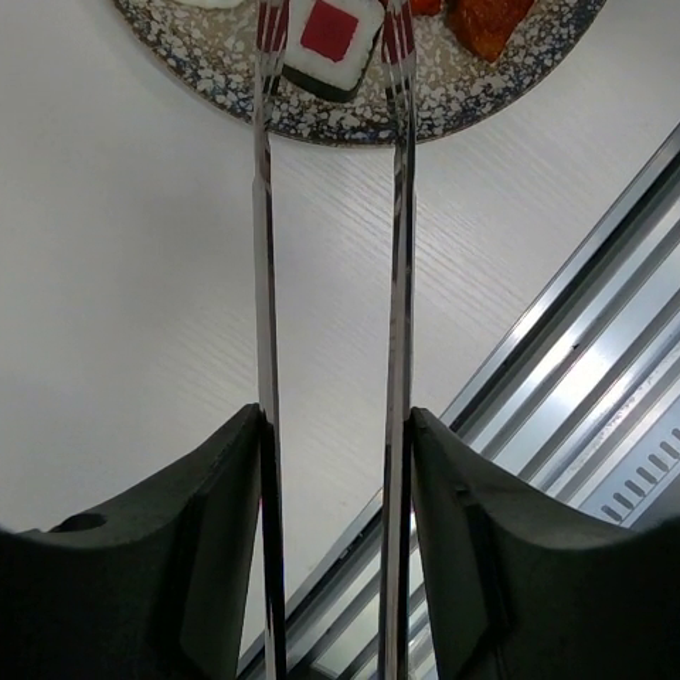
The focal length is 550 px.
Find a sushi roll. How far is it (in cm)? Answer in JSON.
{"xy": [333, 34], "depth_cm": 24.2}
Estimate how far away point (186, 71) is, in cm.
25.0
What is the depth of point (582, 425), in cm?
34.1
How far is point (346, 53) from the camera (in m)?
0.244
